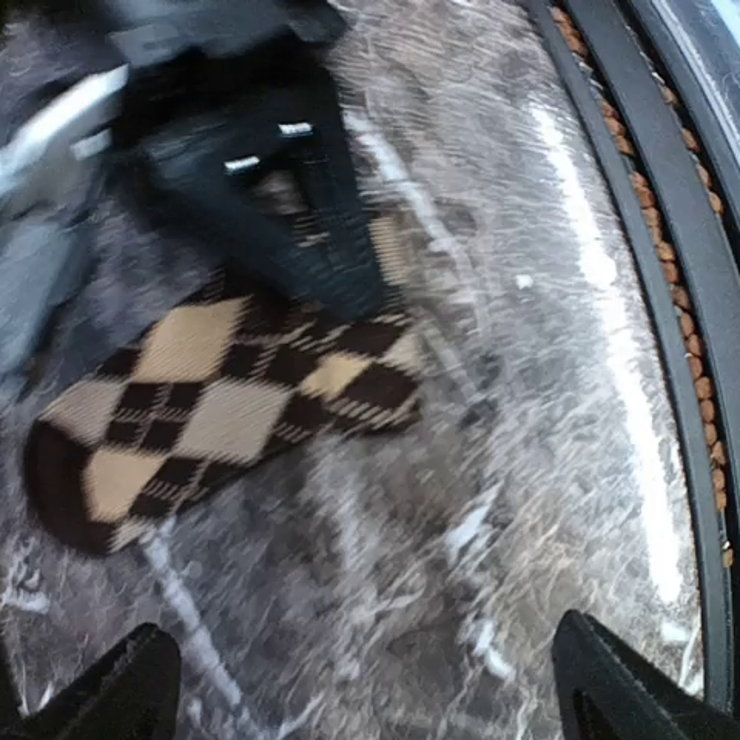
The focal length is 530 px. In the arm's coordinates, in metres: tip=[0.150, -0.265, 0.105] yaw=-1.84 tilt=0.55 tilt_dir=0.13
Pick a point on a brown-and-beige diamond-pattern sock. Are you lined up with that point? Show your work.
Brown-and-beige diamond-pattern sock: at (247, 370)
Going straight down, the gripper lands at: (426, 543)
Offset right in the picture ≈ -0.066 m
Offset up in the picture ≈ 0.064 m
Picture right, in the arm's axes = (cos(yaw), sin(yaw)) = (cos(-1.84), sin(-1.84)) = (-0.266, -0.964)
Picture up, in the arm's axes = (-sin(yaw), cos(yaw)) = (0.964, -0.266)
Move = offset right * picture right + offset up * picture up = -0.066 * (-0.266, -0.964) + 0.064 * (0.964, -0.266) = (0.079, 0.047) m
Goal = tip + move = (0.150, -0.265) + (0.079, 0.047) = (0.229, -0.218) m
Distance to move = sqrt(0.079^2 + 0.047^2) = 0.092 m
Lined up (within 0.02 m)? 0.092 >= 0.02, so no
